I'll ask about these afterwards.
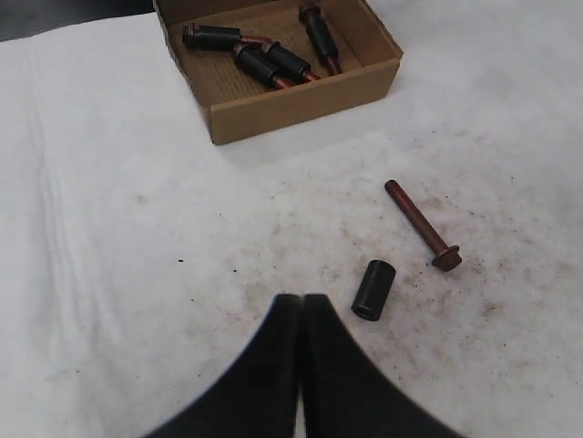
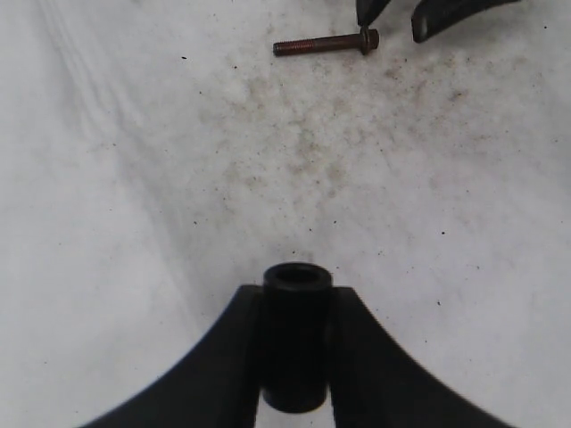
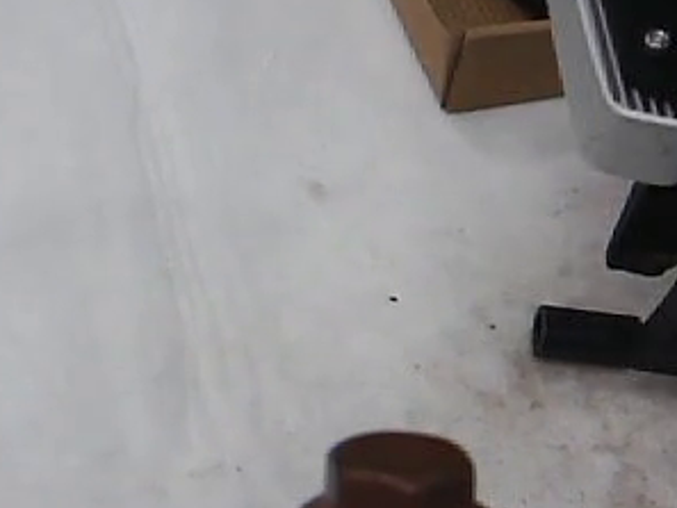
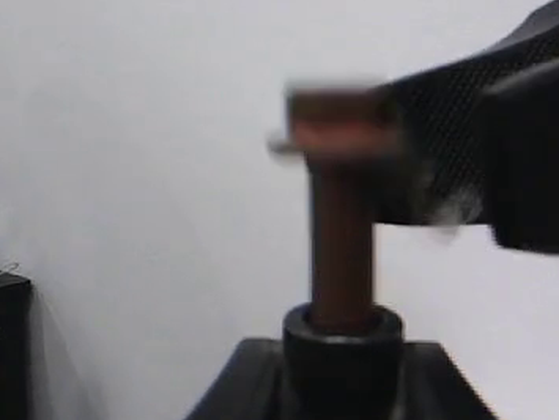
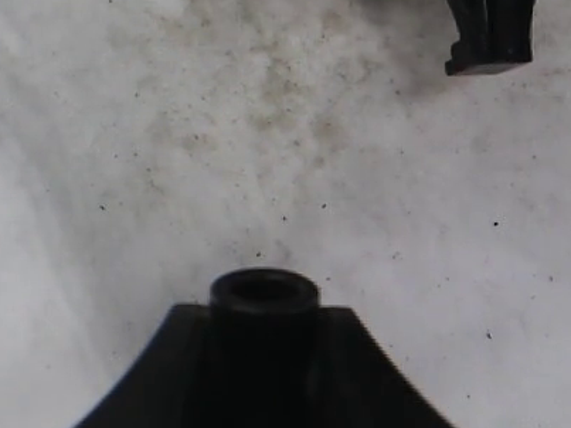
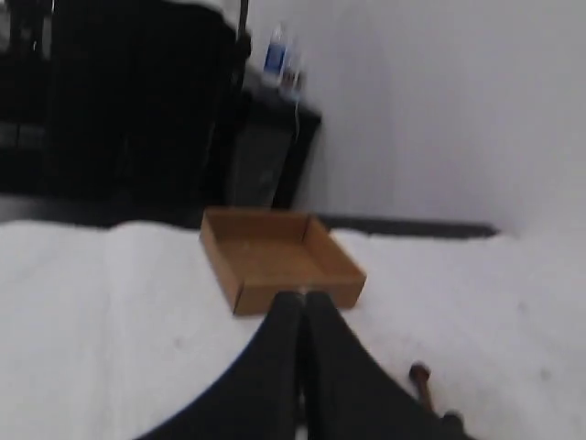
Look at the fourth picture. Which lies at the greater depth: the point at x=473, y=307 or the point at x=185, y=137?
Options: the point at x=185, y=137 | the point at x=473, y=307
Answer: the point at x=185, y=137
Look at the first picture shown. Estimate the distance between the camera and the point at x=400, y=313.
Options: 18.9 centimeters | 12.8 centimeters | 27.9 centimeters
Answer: 27.9 centimeters
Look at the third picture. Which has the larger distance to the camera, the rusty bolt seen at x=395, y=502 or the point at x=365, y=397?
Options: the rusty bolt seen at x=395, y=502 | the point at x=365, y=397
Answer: the point at x=365, y=397
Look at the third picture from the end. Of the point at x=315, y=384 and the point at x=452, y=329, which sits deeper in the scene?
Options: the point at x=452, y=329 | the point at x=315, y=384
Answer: the point at x=452, y=329
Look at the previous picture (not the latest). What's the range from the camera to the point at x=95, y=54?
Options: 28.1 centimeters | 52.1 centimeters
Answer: 28.1 centimeters
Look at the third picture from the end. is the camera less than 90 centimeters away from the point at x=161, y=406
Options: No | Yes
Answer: No
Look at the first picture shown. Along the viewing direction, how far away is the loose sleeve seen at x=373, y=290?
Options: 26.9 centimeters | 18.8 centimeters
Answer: 26.9 centimeters
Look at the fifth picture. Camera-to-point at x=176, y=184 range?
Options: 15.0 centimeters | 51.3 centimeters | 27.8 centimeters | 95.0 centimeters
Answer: 27.8 centimeters
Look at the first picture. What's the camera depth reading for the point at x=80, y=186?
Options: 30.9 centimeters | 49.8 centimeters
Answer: 30.9 centimeters
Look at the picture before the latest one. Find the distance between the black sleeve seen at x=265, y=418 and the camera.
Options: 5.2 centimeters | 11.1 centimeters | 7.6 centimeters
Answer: 11.1 centimeters
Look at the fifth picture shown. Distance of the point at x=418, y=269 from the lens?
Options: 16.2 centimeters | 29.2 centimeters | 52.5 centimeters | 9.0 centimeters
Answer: 29.2 centimeters
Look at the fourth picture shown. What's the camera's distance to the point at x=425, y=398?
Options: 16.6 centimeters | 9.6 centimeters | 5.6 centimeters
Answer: 9.6 centimeters
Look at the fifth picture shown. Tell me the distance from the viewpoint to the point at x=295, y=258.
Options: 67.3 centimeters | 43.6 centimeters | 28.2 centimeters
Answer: 28.2 centimeters
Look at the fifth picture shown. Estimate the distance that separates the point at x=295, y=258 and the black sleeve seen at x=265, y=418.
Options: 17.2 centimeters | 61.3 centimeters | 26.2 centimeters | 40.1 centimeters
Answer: 17.2 centimeters
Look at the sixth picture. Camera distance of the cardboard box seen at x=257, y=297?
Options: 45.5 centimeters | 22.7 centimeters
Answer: 45.5 centimeters
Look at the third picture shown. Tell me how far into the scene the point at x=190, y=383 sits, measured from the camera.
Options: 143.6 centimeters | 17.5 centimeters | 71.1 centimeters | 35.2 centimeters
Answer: 35.2 centimeters
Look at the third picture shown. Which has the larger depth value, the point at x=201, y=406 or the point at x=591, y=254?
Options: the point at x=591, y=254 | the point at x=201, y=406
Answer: the point at x=591, y=254
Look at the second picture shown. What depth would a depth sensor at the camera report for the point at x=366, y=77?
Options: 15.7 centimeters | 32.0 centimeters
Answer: 32.0 centimeters
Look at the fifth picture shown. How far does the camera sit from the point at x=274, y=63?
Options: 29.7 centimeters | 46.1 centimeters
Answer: 29.7 centimeters
